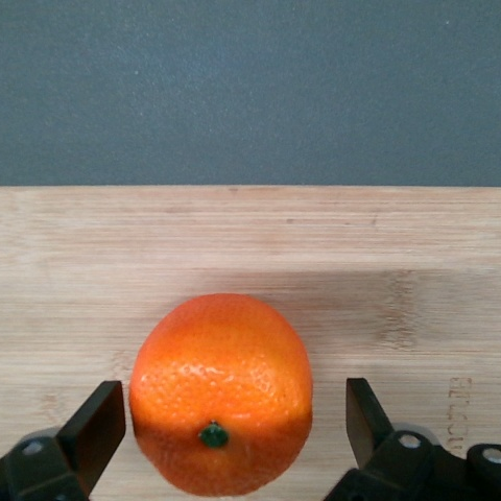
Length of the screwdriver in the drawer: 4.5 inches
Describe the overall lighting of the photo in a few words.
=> Soft and fairly even
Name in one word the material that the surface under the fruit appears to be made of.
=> Wood
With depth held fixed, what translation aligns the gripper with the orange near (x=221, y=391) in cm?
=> The move is 0.2 cm left and 2.5 cm up.
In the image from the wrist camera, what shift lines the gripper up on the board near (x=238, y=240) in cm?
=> About 0.0 cm right and 6.7 cm up.
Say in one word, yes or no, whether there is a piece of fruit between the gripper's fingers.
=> Yes
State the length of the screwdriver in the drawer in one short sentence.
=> The screwdriver in the drawer is 4.5 inches long.
